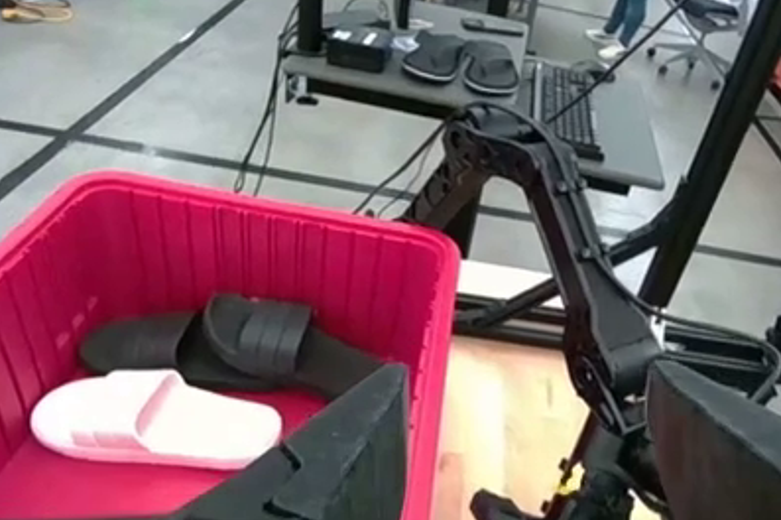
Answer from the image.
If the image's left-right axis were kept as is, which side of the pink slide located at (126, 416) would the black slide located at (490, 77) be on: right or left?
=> Right
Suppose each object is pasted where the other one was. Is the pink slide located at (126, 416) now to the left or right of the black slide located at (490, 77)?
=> Right
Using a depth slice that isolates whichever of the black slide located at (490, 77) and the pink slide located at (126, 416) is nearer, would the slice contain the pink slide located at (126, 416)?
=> Yes
